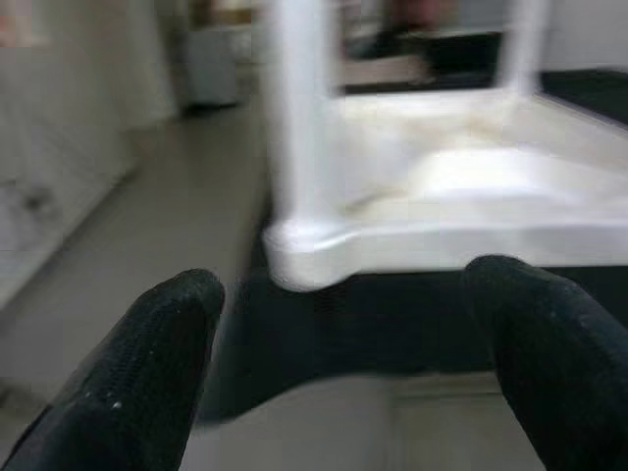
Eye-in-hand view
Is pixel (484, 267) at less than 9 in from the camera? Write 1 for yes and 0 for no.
1
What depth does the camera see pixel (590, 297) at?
Approximately 7.2 cm.
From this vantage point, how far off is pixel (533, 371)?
The camera is 7.2 cm from pixel (533, 371).
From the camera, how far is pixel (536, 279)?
It's about 7.8 cm away.
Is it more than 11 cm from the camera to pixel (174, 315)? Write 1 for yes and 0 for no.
0
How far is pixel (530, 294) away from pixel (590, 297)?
~1.0 cm
